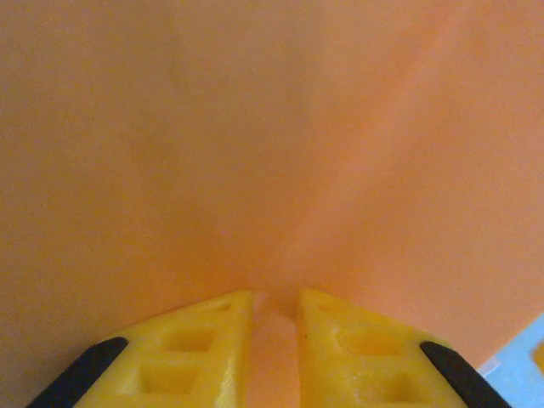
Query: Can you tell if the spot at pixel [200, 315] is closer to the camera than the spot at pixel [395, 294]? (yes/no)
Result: Yes.
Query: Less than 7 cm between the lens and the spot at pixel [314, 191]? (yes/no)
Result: No.
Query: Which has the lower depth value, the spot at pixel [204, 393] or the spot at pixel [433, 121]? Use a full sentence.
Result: Of the spot at pixel [433, 121] and the spot at pixel [204, 393], the one nearer the lens is the spot at pixel [204, 393].
